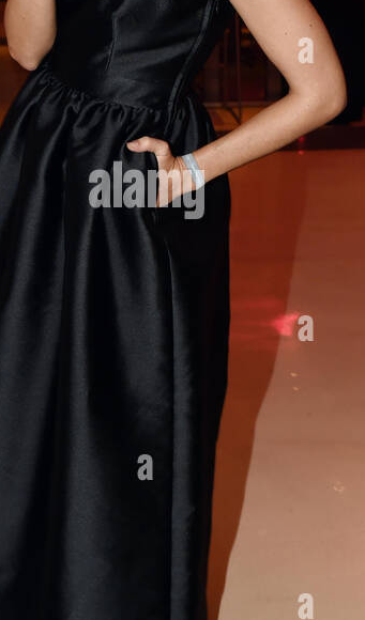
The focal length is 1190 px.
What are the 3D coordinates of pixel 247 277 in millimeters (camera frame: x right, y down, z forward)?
(236, -120, 4306)

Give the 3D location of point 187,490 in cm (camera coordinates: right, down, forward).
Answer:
(1, 27, 179)

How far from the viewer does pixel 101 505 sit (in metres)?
1.74

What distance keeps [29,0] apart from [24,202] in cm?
29

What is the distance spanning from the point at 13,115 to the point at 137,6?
28cm

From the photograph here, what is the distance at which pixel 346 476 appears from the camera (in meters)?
2.87

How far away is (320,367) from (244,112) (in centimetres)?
408

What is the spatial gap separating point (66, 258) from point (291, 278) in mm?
2648

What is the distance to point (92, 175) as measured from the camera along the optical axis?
1671 millimetres

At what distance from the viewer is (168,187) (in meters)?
1.66

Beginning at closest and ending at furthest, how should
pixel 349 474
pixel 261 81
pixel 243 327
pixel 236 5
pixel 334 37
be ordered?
pixel 236 5, pixel 349 474, pixel 243 327, pixel 334 37, pixel 261 81

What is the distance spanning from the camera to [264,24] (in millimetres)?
1569

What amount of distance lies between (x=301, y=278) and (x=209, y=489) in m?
2.48

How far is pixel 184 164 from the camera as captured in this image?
1.66 meters

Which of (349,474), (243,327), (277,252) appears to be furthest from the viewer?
(277,252)

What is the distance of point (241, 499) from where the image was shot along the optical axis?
9.06 ft

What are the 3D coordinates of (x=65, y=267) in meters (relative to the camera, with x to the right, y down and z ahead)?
(-0.17, -0.06, 1.71)

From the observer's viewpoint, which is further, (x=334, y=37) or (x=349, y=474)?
(x=334, y=37)

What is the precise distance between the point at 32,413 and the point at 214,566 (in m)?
0.85

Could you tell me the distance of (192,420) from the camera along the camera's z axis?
1760 millimetres

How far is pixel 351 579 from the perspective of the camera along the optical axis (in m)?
2.44

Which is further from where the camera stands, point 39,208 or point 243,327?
point 243,327
